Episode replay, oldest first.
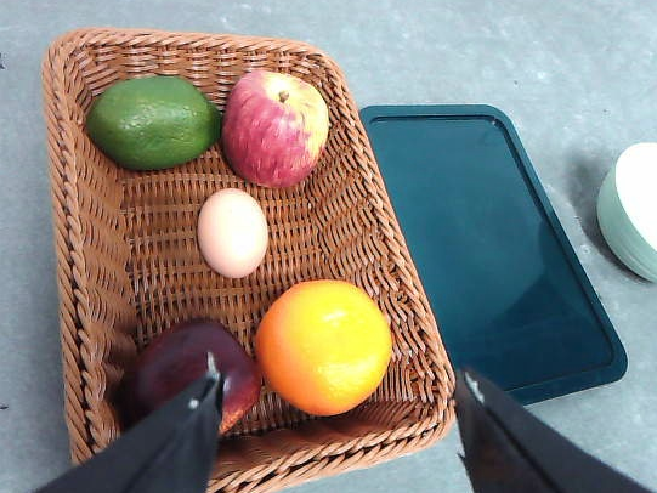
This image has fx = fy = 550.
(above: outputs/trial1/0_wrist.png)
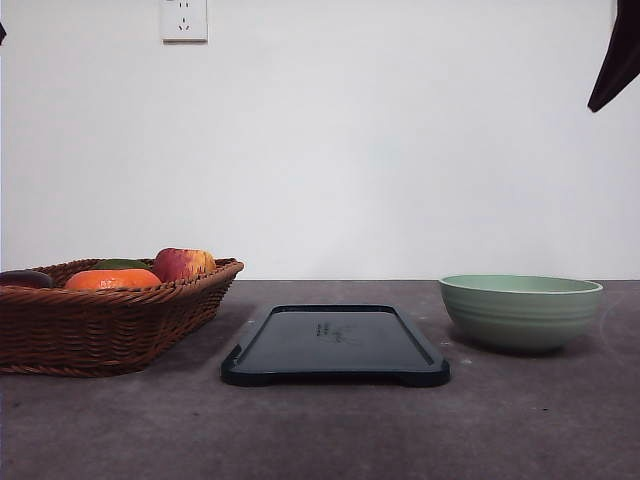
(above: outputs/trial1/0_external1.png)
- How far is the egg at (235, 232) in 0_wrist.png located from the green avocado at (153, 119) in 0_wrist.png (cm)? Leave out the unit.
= 8.7
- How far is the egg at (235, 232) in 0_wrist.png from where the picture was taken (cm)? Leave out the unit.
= 33.8
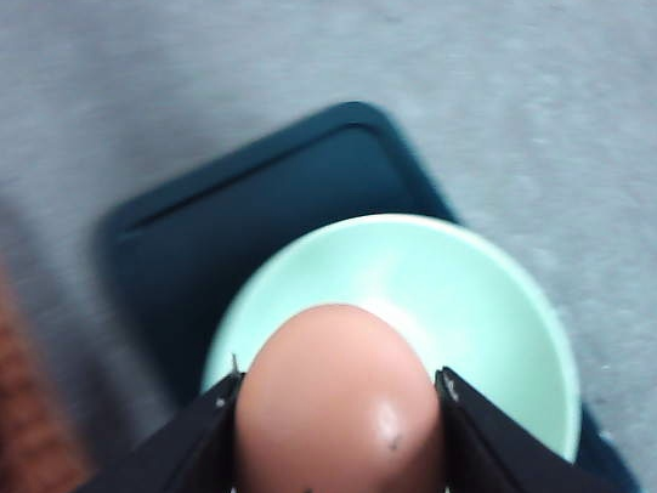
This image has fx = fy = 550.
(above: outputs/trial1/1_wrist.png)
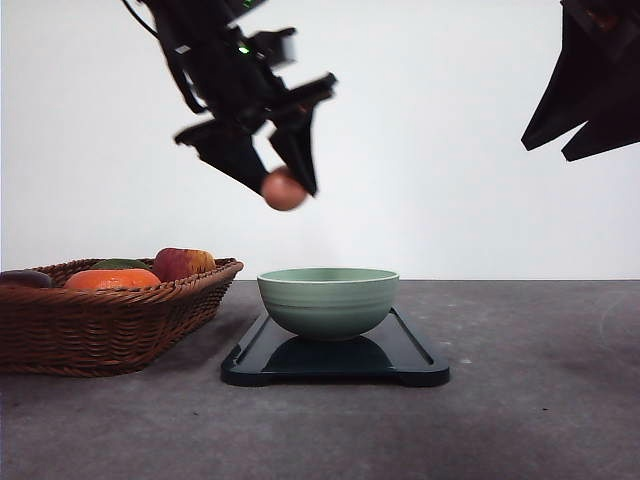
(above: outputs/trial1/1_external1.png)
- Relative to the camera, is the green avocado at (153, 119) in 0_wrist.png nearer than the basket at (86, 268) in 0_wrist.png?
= No
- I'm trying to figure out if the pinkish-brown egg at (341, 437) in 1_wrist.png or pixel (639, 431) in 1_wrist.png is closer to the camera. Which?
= pinkish-brown egg at (341, 437) in 1_wrist.png
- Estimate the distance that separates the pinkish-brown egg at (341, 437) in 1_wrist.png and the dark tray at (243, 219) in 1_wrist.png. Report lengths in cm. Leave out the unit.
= 19.4
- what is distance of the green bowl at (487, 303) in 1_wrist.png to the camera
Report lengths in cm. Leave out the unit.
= 23.7
